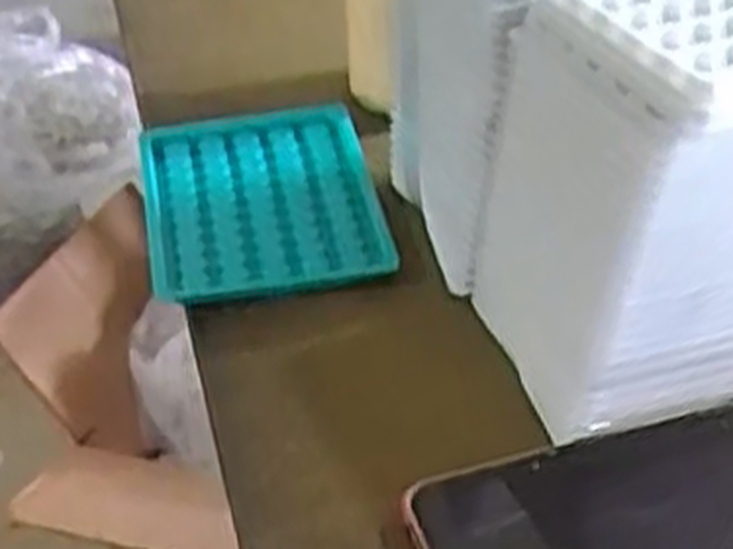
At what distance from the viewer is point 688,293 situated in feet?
1.296

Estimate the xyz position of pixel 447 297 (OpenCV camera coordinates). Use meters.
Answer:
(0.031, 0.009, 0.492)

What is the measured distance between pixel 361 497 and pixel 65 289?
0.864 metres

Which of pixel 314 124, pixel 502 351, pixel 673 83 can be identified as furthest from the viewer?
pixel 314 124

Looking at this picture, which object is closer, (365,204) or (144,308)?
(365,204)

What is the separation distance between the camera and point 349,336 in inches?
18.87

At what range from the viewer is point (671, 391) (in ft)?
1.364

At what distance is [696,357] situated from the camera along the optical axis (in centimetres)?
41.1

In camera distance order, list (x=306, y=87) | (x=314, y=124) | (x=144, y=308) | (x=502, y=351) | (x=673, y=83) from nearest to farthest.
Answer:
(x=673, y=83)
(x=502, y=351)
(x=314, y=124)
(x=306, y=87)
(x=144, y=308)

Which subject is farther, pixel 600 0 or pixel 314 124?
pixel 314 124

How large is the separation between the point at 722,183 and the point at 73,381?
36.88 inches

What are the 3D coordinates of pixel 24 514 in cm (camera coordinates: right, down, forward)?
(-29.3, 20.6, 110.6)

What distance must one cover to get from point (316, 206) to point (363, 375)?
4.00 inches

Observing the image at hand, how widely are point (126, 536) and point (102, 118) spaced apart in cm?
63.4

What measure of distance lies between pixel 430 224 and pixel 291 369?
0.089 m

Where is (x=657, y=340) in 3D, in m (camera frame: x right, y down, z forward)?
(0.091, 0.021, 0.402)

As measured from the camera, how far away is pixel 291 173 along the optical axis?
21.88 inches

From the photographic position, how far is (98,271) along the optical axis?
1.239 meters

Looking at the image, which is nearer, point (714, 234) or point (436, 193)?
point (714, 234)

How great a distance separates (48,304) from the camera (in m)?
1.220

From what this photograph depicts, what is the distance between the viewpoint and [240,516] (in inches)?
15.89

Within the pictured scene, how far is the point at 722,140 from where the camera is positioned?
0.366 metres

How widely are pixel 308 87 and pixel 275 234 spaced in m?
0.140
